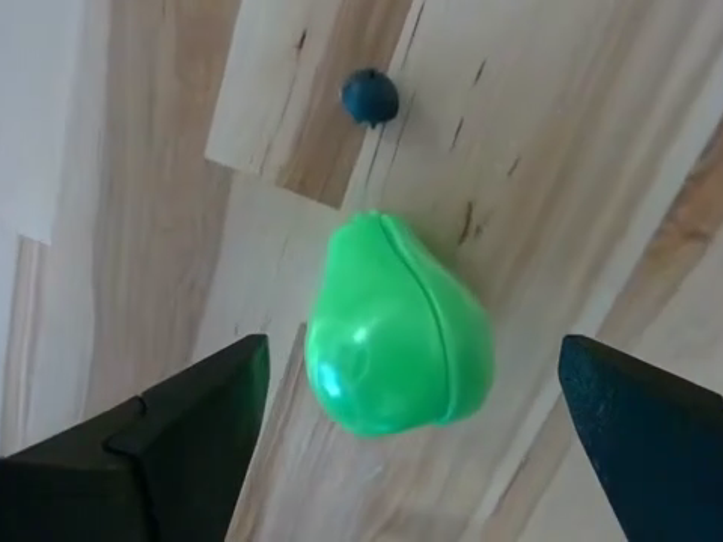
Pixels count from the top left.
The green pear at x=396, y=331 is how far from the camera? Measure in metres.
Answer: 0.115 m
Tell which is farther away: pixel x=643, y=237 or pixel x=586, y=487.
Answer: pixel x=586, y=487
Tell me the distance from the camera to the tiny dark berry at x=369, y=98. Measure in metres.
Answer: 0.127 m
Tell me the distance from the camera to pixel x=446, y=182. Measure in metres.
Answer: 0.142 m
I'd like the distance from the camera to pixel x=74, y=279. Measure in metres.
Answer: 0.170 m
Report the depth value at pixel x=50, y=207. Measure in metres.
Answer: 0.162 m
